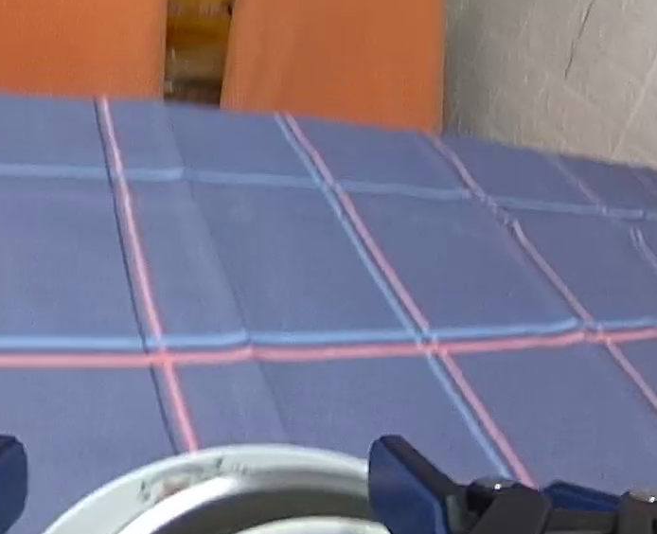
how much farther is the surface at [185, 32] compared to the surface at [14, 252] -> 921 millimeters
how much farther is the surface at [635, 255] compared to the surface at [404, 276] -> 148 millimeters
how much farther is the surface at [254, 44] compared to the surface at [399, 131] -> 331 millimeters
